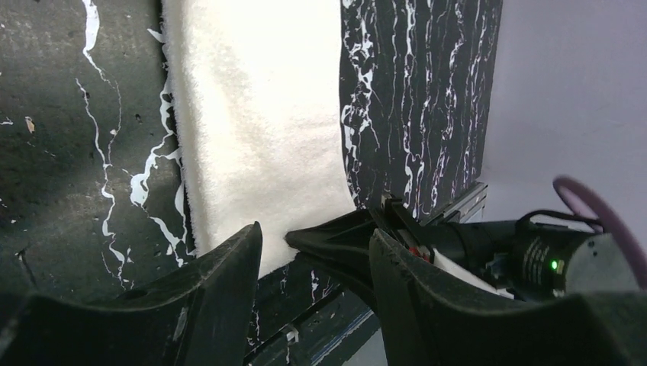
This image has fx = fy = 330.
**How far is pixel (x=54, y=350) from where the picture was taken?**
It's roughly 4.0 cm from the lens.

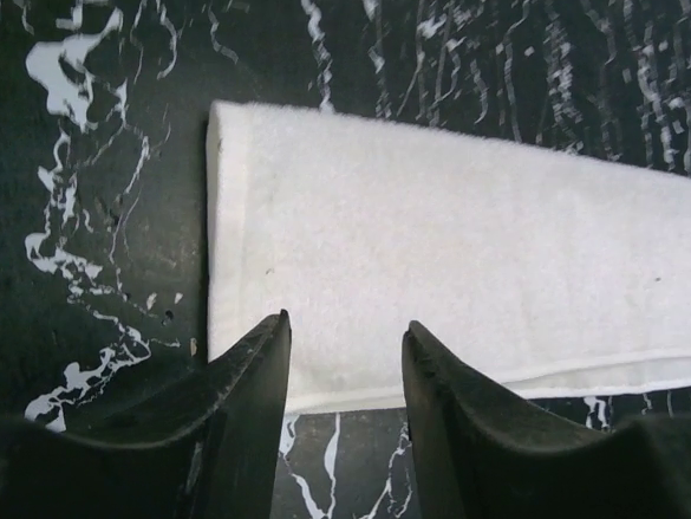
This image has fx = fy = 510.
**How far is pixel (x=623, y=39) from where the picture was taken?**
It's roughly 39.4 cm from the lens.

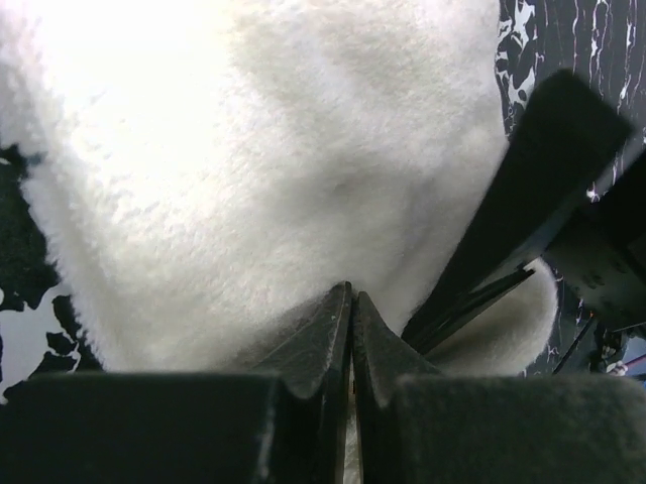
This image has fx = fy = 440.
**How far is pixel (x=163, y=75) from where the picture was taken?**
It's roughly 9.8 cm from the lens.

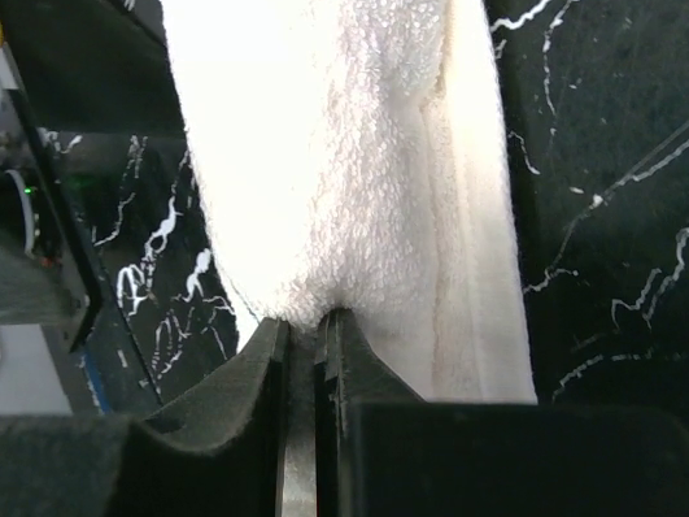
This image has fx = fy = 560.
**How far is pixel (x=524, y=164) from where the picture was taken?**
It's roughly 14.5 cm from the lens.

